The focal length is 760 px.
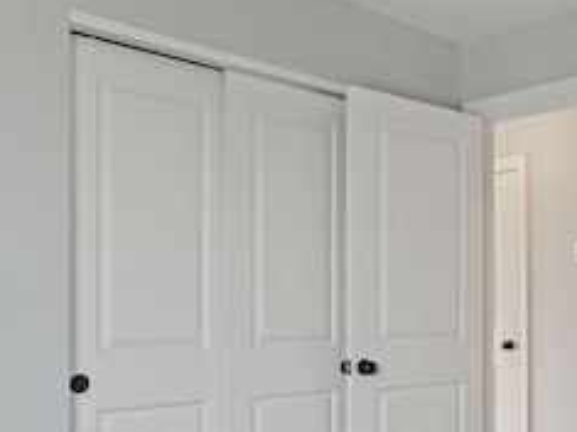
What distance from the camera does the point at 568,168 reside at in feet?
14.9

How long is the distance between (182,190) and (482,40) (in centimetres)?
171

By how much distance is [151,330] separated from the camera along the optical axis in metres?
2.83

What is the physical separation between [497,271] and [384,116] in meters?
2.06

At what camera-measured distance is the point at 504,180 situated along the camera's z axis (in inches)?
194

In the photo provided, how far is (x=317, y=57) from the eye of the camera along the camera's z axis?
3331 millimetres

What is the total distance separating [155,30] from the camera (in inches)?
115

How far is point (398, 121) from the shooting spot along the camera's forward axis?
3352 millimetres

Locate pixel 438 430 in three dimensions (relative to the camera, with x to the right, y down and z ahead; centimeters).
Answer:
(67, 97, 331)

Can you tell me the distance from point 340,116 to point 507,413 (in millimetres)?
2504

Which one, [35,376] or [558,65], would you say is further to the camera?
[558,65]

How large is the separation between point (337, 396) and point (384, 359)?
10.2 inches

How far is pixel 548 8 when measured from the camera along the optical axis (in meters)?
3.30

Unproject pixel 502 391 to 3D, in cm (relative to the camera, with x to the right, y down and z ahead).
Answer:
(141, 116, 479)

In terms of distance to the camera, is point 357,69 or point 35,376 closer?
point 35,376

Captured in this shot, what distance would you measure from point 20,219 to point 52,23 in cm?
64

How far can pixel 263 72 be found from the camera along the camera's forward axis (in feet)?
10.4

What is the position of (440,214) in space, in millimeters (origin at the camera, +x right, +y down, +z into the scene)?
(699, -8, 3430)

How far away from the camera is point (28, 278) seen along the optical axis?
2.59 metres

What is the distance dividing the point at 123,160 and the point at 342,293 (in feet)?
3.37
